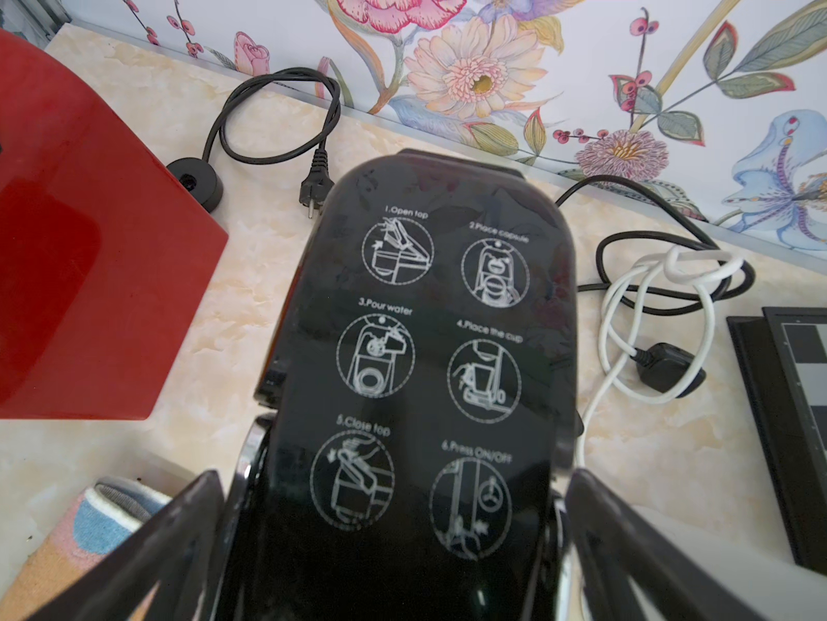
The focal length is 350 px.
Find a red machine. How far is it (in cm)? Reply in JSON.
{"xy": [62, 264], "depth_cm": 20.7}
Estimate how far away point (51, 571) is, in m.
0.242
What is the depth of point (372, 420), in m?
0.089
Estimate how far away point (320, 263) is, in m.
0.104
